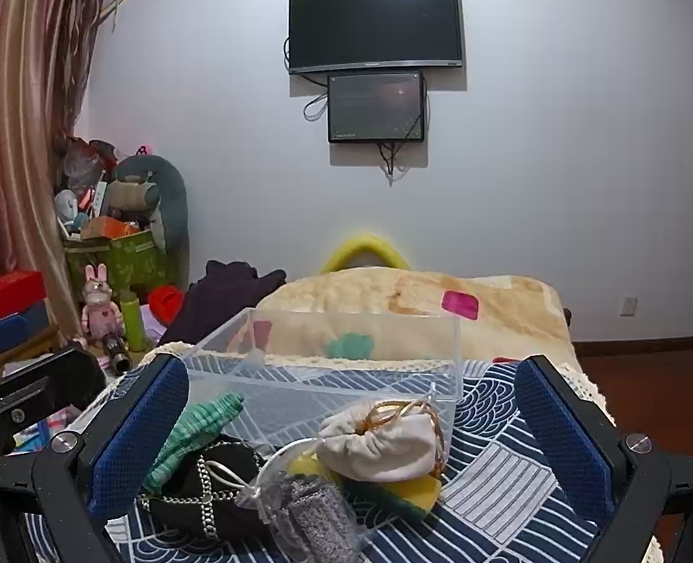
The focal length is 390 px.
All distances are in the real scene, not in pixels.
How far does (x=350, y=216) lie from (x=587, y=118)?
1.145 m

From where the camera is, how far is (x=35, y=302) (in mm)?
937

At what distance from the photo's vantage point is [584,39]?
121.6cm

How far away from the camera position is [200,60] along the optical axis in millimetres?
1602

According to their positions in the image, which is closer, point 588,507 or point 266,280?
point 588,507

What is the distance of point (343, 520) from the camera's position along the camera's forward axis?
20.6cm

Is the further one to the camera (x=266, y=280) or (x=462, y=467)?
(x=266, y=280)

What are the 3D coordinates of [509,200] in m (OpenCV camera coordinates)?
(0.688, -0.333, 1.524)

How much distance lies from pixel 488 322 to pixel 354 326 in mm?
469

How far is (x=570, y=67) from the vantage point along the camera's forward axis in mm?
1278

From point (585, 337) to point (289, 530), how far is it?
73.29 inches

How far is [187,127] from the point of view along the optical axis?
5.641 feet

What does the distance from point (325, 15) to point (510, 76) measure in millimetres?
821

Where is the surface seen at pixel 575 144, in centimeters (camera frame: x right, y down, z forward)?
(97.5, -56.5, 138.1)

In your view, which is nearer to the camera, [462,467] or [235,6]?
[462,467]

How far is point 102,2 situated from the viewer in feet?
5.058

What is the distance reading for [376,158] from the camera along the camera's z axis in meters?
1.593
